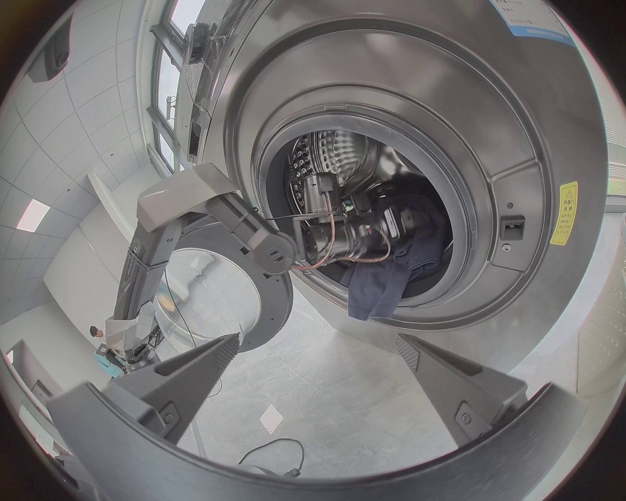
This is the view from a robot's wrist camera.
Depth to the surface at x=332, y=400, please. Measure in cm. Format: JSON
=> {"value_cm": 42.9}
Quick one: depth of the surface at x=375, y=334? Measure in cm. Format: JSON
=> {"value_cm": 41.9}
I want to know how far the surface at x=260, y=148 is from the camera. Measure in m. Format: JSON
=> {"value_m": 0.196}
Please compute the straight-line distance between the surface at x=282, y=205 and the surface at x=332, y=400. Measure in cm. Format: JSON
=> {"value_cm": 59.7}
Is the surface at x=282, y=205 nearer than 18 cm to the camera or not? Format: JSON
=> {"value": false}
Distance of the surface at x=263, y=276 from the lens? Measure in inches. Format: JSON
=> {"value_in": 14.7}
